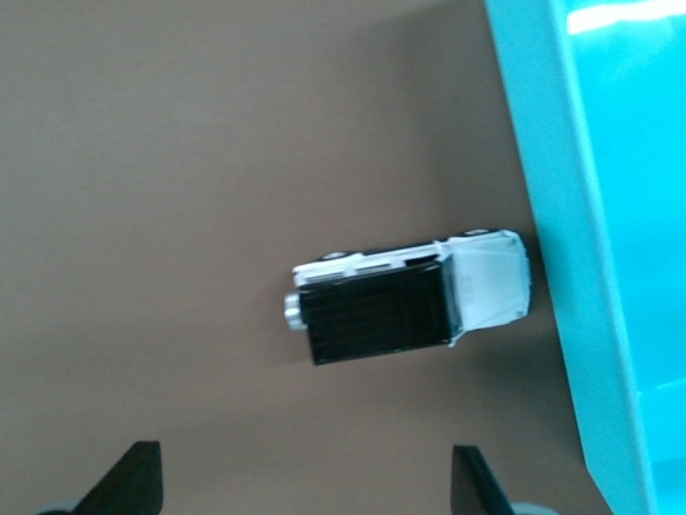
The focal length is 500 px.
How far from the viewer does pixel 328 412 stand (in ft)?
0.97

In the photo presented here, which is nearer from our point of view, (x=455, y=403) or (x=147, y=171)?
(x=147, y=171)

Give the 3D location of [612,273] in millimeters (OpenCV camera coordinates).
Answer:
(98, 6, 178)

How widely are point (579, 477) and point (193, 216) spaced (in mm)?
283

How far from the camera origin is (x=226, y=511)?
1.011 ft

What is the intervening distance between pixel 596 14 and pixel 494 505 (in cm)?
25.3

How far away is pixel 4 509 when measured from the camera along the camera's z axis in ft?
1.02

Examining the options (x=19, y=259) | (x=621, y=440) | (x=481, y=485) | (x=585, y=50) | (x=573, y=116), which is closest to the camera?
(x=481, y=485)

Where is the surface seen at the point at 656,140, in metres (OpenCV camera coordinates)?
(0.170, -0.063, 0.267)

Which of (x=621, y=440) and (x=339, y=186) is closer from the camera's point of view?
(x=621, y=440)

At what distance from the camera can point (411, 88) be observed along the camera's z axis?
26.4 centimetres

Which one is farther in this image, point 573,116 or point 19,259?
point 19,259

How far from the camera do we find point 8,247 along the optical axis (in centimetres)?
28.2

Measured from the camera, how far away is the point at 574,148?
0.577ft

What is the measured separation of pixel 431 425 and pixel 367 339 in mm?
89

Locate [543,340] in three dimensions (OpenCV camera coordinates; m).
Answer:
(0.118, 0.049, 0.287)

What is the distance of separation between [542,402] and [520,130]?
16.0 cm

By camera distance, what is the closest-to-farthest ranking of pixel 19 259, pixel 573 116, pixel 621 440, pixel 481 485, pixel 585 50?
pixel 481 485
pixel 573 116
pixel 621 440
pixel 585 50
pixel 19 259

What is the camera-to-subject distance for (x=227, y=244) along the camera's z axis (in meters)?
0.28

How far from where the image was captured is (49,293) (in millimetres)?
286

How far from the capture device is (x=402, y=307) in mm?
243

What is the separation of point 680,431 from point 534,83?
23.8 cm

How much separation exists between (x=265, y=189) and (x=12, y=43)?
15.4 centimetres
